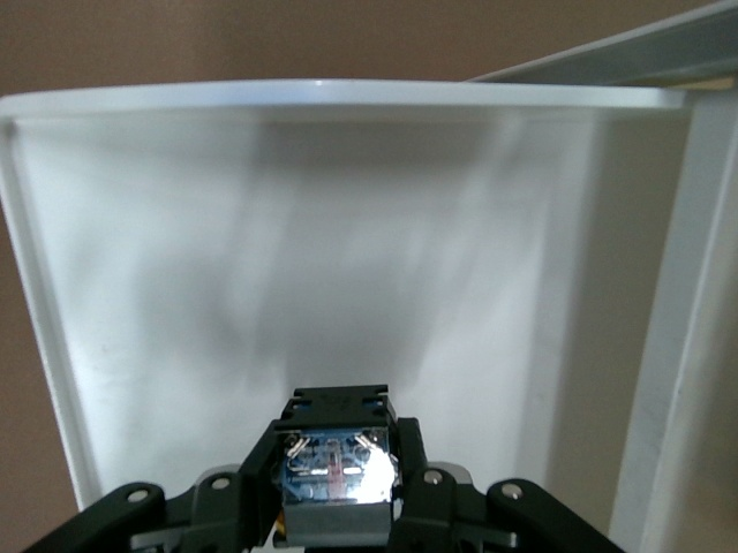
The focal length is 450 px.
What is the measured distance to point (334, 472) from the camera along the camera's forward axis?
0.132 m

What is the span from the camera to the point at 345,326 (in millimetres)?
201

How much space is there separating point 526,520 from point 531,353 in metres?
0.117

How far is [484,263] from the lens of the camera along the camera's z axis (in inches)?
7.49

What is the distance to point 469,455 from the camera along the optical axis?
0.225m

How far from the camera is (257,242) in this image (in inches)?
7.29

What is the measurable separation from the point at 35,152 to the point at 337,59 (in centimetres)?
21.0

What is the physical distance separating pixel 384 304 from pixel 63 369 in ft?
0.390

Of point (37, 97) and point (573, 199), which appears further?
point (573, 199)

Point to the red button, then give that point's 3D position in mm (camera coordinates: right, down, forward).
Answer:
(334, 482), at (-11, 61, 132)

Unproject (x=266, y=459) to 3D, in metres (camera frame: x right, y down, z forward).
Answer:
(-0.031, 0.053, 0.130)

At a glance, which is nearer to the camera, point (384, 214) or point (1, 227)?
point (384, 214)

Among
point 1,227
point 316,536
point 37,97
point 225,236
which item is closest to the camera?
point 37,97

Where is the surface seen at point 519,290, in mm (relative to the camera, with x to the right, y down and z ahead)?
(65, 6, 195)

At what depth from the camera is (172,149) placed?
14.9cm

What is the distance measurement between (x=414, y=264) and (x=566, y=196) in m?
0.068

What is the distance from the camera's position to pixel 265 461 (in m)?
0.128

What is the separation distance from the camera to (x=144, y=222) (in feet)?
0.503
